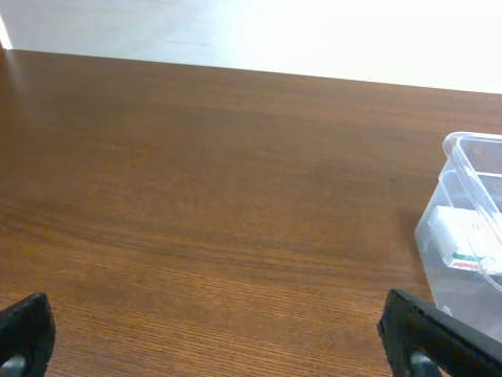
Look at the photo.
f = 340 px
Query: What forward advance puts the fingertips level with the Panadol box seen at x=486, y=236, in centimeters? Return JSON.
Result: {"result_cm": 9.1}
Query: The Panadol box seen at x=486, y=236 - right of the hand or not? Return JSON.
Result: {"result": true}
